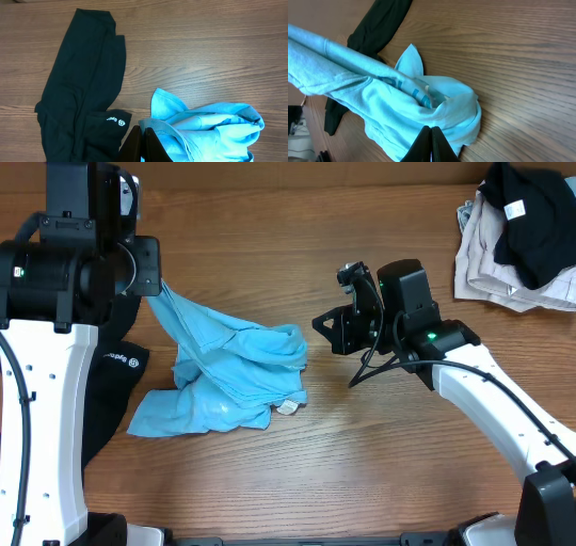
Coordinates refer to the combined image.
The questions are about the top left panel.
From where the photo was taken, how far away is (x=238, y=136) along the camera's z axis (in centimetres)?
31.3

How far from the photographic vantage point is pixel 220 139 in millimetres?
309

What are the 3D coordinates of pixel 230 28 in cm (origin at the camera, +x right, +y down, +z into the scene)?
(26.0, -16.2, 44.1)

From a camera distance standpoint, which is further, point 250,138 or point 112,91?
point 112,91

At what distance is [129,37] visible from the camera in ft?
1.54

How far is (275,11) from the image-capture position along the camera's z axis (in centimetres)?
43.7

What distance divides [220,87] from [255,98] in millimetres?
97

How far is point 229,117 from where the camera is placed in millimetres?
339

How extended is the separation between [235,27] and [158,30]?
9.13 inches

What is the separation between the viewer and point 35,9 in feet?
1.73

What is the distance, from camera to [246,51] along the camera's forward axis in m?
0.42

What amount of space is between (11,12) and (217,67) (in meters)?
0.74

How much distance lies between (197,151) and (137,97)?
0.21m

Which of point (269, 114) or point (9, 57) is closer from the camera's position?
point (269, 114)

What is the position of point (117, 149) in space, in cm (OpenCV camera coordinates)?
(-7.6, 18.8, 40.3)

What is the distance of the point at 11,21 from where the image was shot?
0.53m

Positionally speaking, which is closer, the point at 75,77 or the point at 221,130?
the point at 221,130
